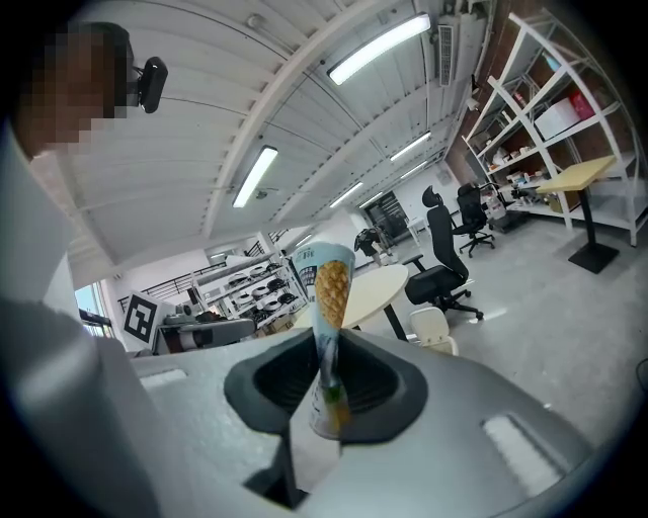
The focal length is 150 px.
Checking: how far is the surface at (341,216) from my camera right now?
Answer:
From the look of it, the surface at (341,216) is 4.89 m from the camera.
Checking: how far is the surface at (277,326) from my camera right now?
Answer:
From the look of it, the surface at (277,326) is 2.68 m from the camera.
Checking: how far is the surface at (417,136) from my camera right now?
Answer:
From the look of it, the surface at (417,136) is 3.17 m from the camera.
